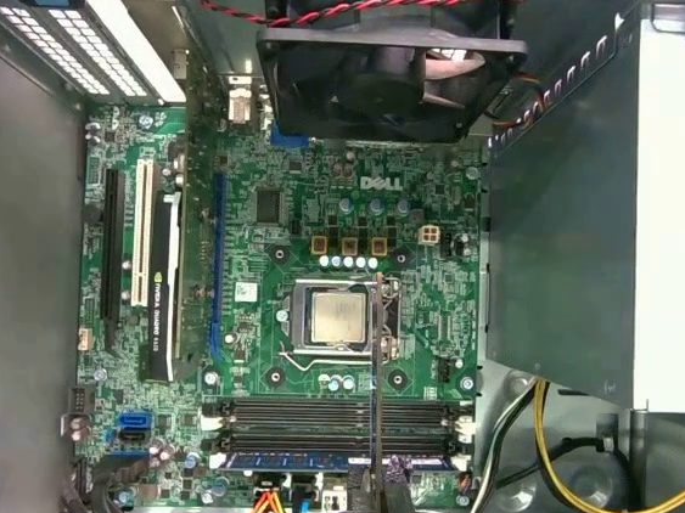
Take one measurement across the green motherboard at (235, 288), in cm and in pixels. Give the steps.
Real span ≈ 24.3 cm
Endpoints: (81, 280), (477, 302)
Span in the image = √((477 - 81)² + (302 - 280)²) = 397 px
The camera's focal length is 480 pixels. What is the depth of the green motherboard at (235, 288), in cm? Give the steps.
Distance from the camera = focal length × real span / span in the image = 480 × 24.3 / 397 = 29.4 cm
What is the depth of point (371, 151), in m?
0.301
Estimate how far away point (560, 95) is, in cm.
21.8
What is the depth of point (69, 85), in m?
0.268
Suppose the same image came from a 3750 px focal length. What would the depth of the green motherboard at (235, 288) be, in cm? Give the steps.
Distance from the camera = focal length × real span / span in the image = 3750 × 24.3 / 397 = 229.5 cm
